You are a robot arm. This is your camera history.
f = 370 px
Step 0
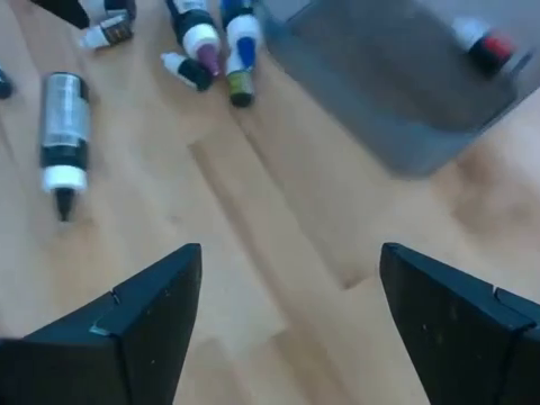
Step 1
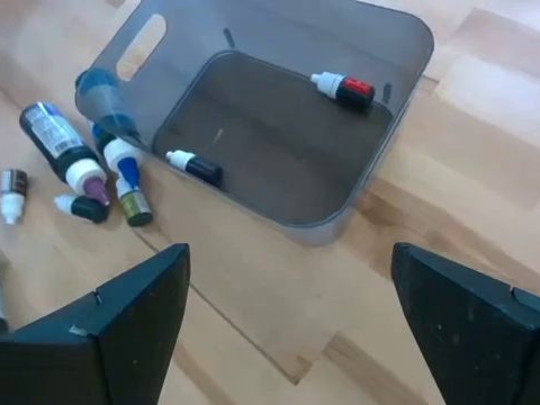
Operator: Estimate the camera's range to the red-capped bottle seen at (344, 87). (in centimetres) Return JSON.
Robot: {"estimate_cm": 26.7}
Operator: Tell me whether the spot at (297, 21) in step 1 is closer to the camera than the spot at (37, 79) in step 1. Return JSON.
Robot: {"estimate": true}
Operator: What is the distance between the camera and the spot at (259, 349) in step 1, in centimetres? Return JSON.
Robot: {"estimate_cm": 24.1}
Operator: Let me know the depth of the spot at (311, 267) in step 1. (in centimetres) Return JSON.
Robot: {"estimate_cm": 25.1}
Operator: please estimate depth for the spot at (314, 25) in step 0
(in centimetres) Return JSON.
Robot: {"estimate_cm": 31.0}
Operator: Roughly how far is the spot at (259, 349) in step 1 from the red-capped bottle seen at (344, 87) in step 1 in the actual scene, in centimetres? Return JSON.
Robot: {"estimate_cm": 19.2}
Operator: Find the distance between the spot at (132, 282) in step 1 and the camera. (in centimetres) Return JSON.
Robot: {"estimate_cm": 7.8}
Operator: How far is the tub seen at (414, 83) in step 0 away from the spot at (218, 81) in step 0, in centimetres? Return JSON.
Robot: {"estimate_cm": 15.6}
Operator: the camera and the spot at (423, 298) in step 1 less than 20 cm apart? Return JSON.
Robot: {"estimate": true}
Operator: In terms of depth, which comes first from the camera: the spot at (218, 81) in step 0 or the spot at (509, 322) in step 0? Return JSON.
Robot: {"estimate": "spot at (509, 322) in step 0"}
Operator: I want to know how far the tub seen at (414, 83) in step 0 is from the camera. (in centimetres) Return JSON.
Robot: {"estimate_cm": 28.2}
